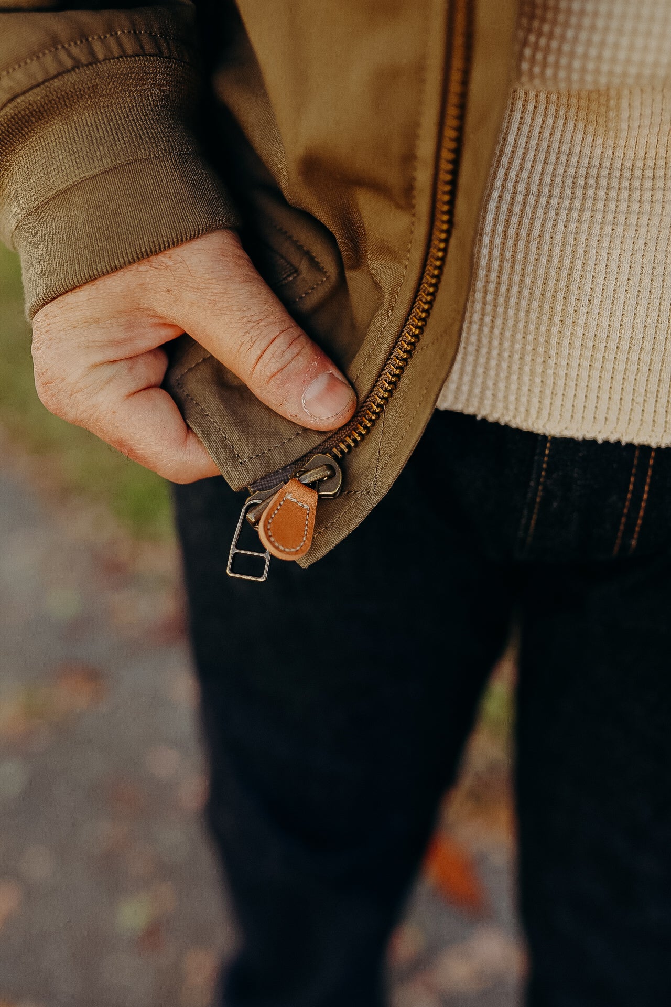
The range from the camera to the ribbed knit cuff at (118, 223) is 37.1 cm.
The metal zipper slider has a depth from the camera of 38.4 cm.
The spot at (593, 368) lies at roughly 38.1 cm from the camera.
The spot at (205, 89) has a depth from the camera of 40.8 cm.
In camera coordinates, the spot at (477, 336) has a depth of 38.8 cm.
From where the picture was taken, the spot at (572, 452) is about 39.8 cm away.
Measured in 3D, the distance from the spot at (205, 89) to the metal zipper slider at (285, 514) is 18.3 cm.
